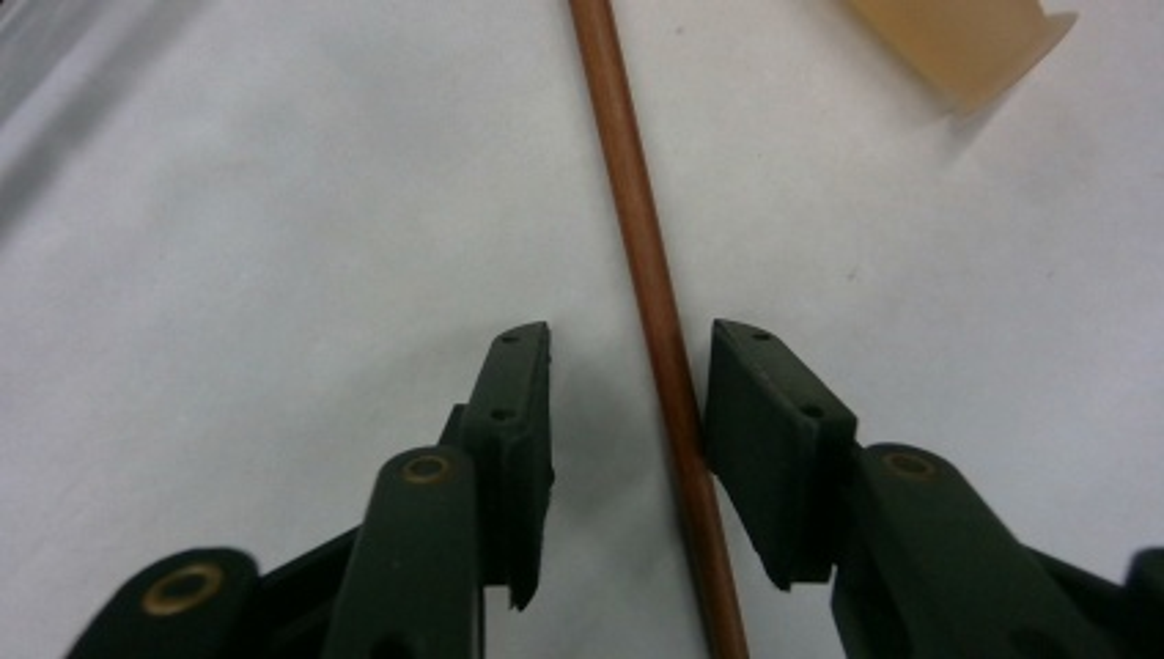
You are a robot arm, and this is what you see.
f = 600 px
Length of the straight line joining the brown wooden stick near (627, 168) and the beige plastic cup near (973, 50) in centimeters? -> The vector from the brown wooden stick near (627, 168) to the beige plastic cup near (973, 50) has a length of 6 centimeters.
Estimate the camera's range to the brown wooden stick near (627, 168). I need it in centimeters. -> The distance between the lens and the brown wooden stick near (627, 168) is 11 centimeters.
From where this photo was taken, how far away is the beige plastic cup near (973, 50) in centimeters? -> The distance between the lens and the beige plastic cup near (973, 50) is 10 centimeters.
